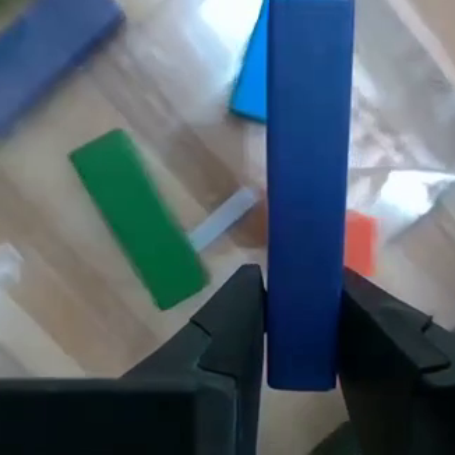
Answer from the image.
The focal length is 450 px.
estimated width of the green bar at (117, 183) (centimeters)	2.4
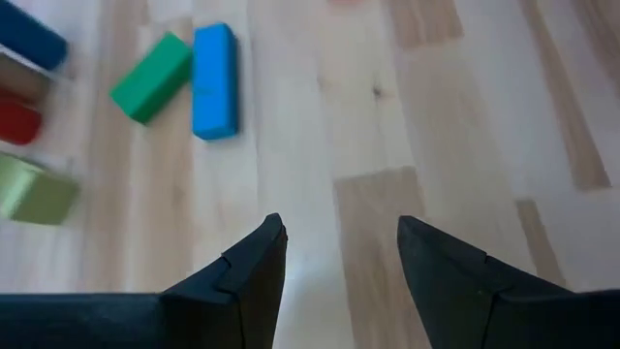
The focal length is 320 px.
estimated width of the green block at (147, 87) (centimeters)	3.0
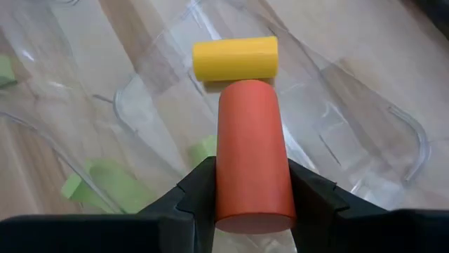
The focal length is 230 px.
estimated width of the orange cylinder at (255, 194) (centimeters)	2.8
